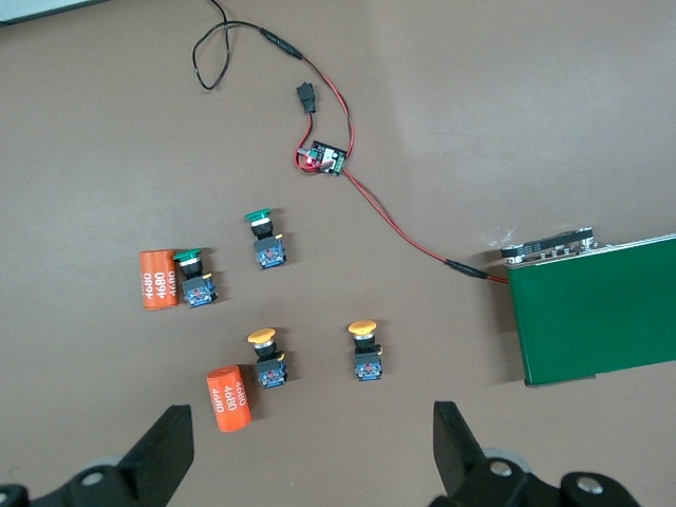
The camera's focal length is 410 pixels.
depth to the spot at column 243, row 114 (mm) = 561
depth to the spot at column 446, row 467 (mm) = 132
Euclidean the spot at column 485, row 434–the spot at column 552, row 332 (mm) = 192
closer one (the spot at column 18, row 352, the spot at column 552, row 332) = spot at column 552, row 332
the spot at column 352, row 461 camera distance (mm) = 600
